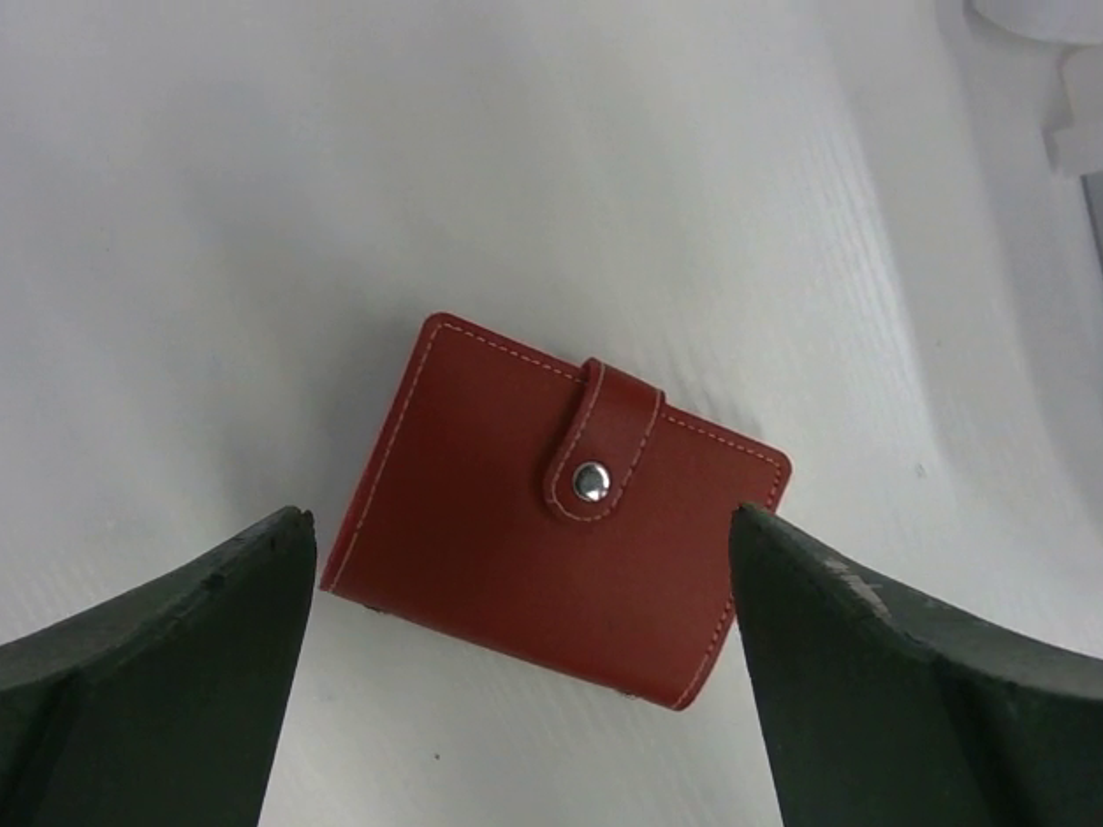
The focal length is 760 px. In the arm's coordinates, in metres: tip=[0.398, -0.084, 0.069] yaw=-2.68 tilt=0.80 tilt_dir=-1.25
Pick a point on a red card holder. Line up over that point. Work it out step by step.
Red card holder: at (535, 537)
Going straight down, the gripper lands at: (499, 486)
Error right in the image ≈ 0.009 m
Error up in the image ≈ -0.013 m
Image right, in the arm's axes = (cos(yaw), sin(yaw)) = (cos(-2.68), sin(-2.68)) = (-0.895, -0.445)
Image up, in the arm's axes = (-sin(yaw), cos(yaw)) = (0.445, -0.895)
Move = error right * image right + error up * image up = 0.009 * (-0.895, -0.445) + (-0.013) * (0.445, -0.895) = (-0.014, 0.008) m
Target = tip + move = (0.398, -0.084) + (-0.014, 0.008) = (0.384, -0.076) m
Distance to move = sqrt((-0.014)^2 + 0.008^2) = 0.016 m
Lined up already (within 0.02 m)? 0.016 < 0.02, so yes
